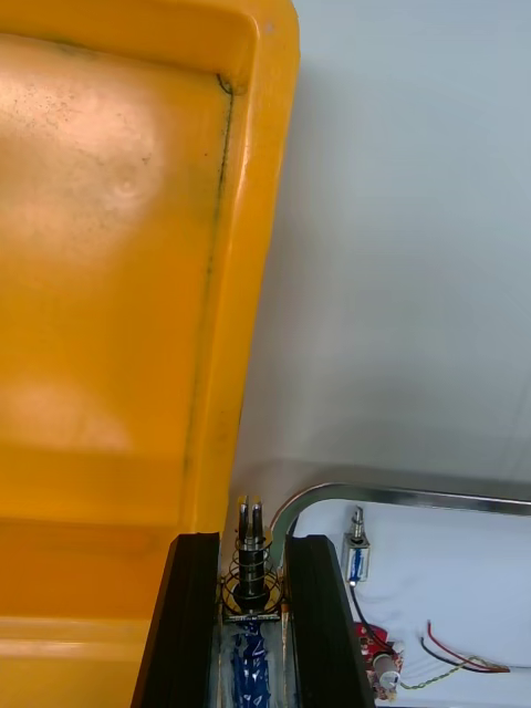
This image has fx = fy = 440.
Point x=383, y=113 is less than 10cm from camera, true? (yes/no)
No
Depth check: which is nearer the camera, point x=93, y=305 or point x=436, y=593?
Point x=93, y=305
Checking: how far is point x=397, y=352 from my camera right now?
26.7cm
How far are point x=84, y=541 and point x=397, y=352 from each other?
22.9cm
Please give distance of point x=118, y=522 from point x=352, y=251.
22.6cm
